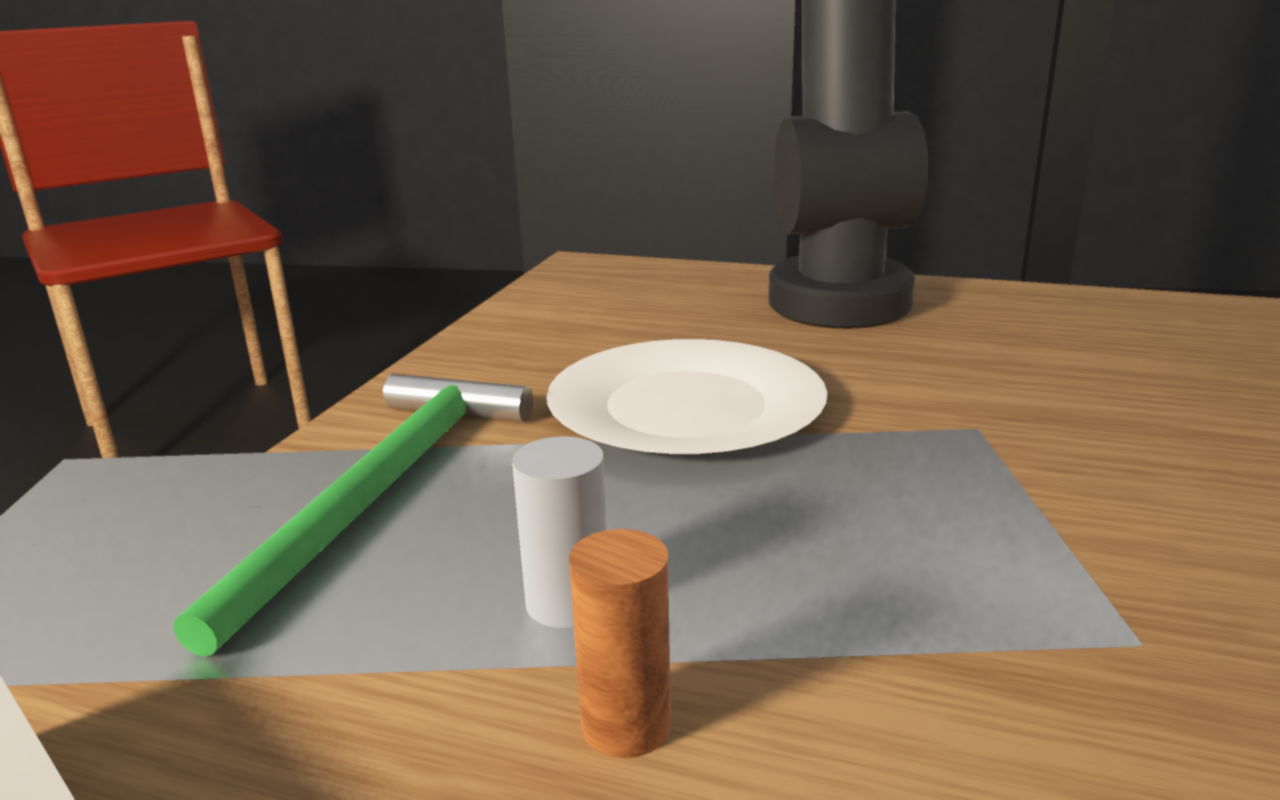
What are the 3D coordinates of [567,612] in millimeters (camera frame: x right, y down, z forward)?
(-37, 107, 485)

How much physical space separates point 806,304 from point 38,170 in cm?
185.3

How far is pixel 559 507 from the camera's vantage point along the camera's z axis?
459 mm

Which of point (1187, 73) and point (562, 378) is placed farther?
point (1187, 73)

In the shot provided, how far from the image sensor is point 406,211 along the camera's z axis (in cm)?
324.0

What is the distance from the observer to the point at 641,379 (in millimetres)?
766

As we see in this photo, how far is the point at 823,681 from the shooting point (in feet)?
1.468

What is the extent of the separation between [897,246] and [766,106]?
1154mm

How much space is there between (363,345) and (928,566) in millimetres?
2323

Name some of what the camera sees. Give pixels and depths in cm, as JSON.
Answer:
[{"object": "hammer", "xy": [344, 500], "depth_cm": 57.0}]

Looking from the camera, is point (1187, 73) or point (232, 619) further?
point (1187, 73)

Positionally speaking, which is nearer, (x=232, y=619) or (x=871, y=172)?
(x=232, y=619)

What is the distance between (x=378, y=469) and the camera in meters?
0.604

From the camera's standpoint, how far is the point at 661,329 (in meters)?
0.881

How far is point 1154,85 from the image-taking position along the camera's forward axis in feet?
8.777

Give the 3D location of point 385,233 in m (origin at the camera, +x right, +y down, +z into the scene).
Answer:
(-0.869, -0.569, 3.287)

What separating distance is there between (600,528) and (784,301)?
1.523 feet

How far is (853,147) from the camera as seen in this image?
32.45 inches
